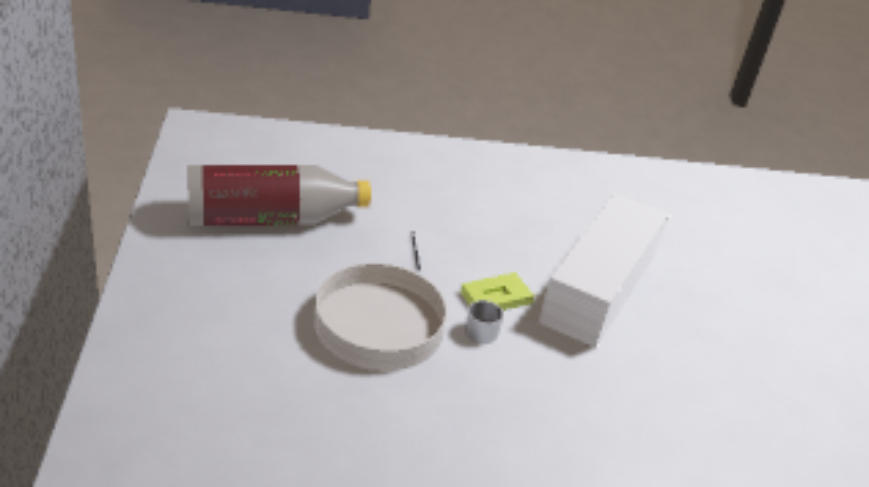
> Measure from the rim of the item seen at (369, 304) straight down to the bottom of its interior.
About 0.025m
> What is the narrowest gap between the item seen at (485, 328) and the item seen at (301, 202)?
About 0.181m
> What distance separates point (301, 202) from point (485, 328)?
About 0.244m
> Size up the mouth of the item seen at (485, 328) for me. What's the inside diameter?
About 0.031m
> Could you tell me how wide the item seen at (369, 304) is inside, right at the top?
About 0.125m
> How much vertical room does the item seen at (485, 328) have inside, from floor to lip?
About 0.024m
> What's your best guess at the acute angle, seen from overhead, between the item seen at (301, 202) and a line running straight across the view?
About 11°
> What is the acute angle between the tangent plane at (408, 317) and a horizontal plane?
About 0°
